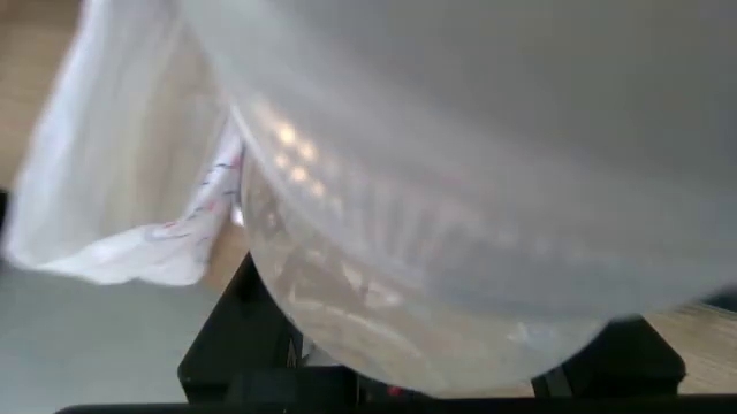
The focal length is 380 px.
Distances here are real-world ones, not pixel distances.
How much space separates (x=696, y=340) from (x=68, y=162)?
1.723 feet

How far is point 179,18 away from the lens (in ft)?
1.342

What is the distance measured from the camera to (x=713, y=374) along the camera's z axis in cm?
25.0

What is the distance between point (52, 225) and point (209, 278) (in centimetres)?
14.7

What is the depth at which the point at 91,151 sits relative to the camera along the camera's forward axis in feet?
1.215

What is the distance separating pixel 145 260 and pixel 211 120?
0.178 meters

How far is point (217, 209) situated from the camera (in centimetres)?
37.1

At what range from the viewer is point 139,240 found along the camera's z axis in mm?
331

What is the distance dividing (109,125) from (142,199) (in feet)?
0.277

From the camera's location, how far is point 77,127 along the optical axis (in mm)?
346

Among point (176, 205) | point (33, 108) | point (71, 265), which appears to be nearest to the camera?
point (71, 265)

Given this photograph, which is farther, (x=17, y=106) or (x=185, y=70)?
(x=17, y=106)

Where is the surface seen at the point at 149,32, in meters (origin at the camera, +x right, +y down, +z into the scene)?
(-0.230, -0.181, 0.393)

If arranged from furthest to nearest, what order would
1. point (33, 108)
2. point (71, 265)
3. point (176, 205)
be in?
point (33, 108)
point (176, 205)
point (71, 265)

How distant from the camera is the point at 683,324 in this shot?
0.856ft

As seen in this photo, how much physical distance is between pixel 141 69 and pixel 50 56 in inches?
13.33

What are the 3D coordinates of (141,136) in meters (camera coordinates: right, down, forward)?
(-0.265, -0.081, 0.437)

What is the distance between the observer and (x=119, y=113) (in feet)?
1.320

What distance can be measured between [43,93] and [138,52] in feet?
1.059

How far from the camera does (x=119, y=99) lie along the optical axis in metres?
0.396

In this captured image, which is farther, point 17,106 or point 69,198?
point 17,106

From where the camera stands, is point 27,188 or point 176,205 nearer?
point 27,188

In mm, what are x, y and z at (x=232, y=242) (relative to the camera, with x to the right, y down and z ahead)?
(-144, 38, 397)
